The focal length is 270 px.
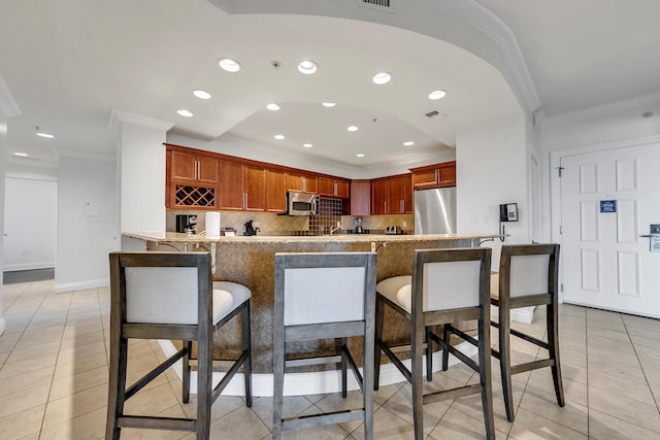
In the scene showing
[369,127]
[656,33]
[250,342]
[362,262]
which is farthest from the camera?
[369,127]

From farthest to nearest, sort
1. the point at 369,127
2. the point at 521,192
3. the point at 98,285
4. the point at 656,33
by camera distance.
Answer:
the point at 98,285, the point at 369,127, the point at 521,192, the point at 656,33

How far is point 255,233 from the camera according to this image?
4.64m

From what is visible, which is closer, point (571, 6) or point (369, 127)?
point (571, 6)

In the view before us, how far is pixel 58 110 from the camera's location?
309cm

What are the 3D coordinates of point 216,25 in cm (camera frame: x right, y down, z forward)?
(-71, -122, 171)

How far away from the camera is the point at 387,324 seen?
1.90 m

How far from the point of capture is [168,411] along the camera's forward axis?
1.61 m

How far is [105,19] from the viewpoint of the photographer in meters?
1.72

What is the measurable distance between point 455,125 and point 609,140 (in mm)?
1936

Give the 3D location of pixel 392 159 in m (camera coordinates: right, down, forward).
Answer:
(1.27, -1.23, 5.54)

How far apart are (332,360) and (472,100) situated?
8.59 ft

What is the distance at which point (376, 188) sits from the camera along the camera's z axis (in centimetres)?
597

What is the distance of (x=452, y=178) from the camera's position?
4.12 m

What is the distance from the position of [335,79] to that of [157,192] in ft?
8.27

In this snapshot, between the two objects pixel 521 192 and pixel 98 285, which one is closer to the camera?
pixel 521 192

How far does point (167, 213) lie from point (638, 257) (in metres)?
5.87

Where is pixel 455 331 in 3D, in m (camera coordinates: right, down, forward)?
(0.86, 0.77, 1.88)

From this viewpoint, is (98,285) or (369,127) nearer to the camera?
(369,127)

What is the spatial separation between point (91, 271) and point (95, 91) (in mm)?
3614

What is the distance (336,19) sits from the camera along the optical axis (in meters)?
1.63

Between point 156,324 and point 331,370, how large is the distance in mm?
1115

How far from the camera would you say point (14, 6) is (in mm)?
1639
